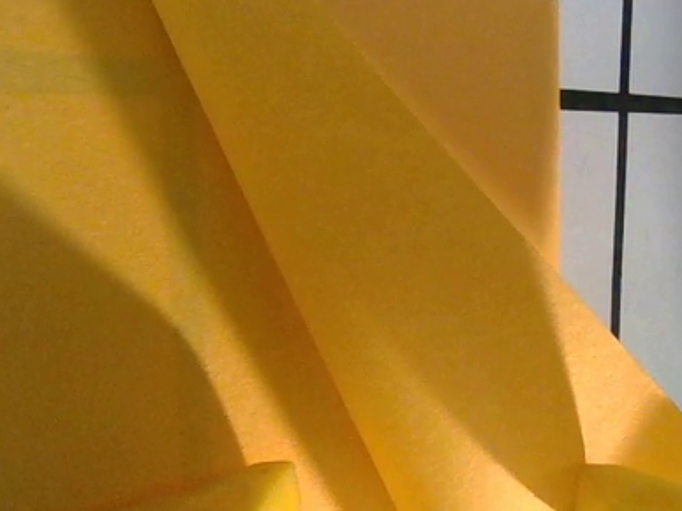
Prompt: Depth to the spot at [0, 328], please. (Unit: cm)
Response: ~7.5 cm

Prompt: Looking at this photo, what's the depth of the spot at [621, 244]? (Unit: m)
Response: ~0.148 m

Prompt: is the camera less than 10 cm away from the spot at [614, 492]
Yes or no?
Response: yes

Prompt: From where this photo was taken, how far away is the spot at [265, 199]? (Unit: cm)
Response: ~8.3 cm

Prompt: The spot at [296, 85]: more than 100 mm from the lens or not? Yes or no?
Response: no

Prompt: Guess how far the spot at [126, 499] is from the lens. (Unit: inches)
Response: ~3.4 in

